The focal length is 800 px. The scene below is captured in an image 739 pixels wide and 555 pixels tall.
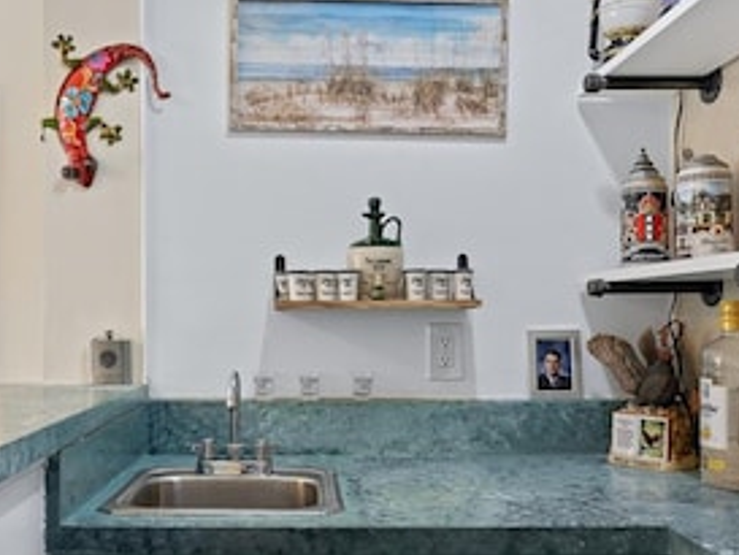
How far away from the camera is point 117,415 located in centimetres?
170

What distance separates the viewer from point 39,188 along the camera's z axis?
10.4 feet

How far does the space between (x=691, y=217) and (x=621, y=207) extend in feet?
1.29

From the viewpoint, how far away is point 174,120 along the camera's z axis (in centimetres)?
205

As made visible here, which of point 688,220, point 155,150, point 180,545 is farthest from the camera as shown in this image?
point 155,150

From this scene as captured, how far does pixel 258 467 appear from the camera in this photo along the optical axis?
1.80 m

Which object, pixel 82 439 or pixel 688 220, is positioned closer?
pixel 82 439

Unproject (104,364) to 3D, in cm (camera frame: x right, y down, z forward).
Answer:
(-65, 22, 193)

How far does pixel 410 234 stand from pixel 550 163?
0.41 meters

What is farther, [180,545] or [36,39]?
[36,39]

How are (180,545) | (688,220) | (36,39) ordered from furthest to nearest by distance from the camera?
(36,39), (688,220), (180,545)

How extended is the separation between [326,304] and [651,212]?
785 mm

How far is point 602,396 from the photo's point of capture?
6.86ft

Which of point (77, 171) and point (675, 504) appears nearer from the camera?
point (675, 504)

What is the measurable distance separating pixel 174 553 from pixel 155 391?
0.73 metres

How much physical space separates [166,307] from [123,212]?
0.85 ft

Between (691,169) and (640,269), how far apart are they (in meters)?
0.23

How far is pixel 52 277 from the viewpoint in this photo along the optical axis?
1960 millimetres

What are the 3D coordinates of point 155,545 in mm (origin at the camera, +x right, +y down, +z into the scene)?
(-365, 457, 1323)

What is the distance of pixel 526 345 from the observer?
2.10m

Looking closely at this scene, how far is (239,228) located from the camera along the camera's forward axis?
2.05 m

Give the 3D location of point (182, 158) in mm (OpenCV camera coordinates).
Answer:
(-483, -301, 2047)

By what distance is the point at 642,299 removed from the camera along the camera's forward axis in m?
2.13
